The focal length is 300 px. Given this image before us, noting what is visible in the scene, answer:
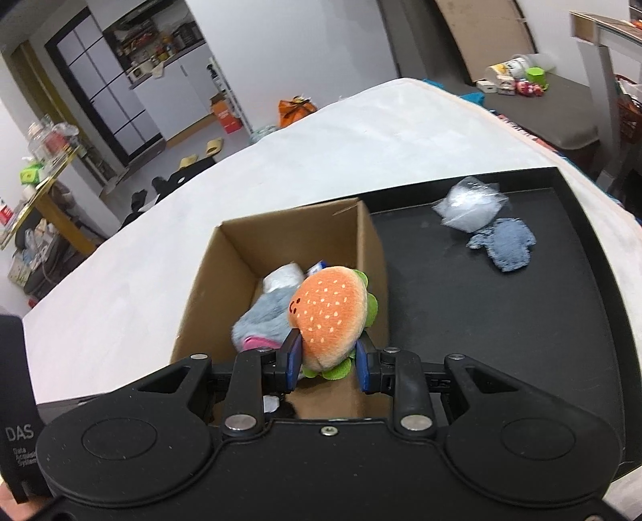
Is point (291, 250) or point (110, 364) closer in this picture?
point (291, 250)

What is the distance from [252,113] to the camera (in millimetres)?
1325

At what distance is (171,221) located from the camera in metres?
0.533

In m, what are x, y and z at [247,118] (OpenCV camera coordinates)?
(-0.404, -0.734, 1.338)

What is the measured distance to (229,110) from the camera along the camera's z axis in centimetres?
177.2

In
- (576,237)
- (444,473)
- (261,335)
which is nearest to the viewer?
(444,473)

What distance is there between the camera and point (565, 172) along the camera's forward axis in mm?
284

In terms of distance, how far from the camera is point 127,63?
1.829m

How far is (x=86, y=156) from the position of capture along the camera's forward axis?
207.9 cm

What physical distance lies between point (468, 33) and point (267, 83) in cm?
101.8

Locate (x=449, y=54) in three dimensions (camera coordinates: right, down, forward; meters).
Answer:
(0.302, -0.522, 0.565)

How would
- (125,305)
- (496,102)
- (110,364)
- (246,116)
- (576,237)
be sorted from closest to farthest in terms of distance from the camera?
(576,237) → (110,364) → (125,305) → (496,102) → (246,116)

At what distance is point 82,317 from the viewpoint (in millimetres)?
468

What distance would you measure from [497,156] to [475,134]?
0.215ft

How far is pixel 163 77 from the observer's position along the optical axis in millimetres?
1814

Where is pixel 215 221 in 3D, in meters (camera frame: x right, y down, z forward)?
(-0.188, -0.072, 0.473)

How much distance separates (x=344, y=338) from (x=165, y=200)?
0.642 m

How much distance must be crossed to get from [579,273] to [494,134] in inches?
10.12

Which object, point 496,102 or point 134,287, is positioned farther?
point 496,102

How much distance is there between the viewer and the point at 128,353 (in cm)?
36.0

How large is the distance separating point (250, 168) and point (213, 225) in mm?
147

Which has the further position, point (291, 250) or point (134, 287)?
point (134, 287)

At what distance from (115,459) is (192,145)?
8.041 ft
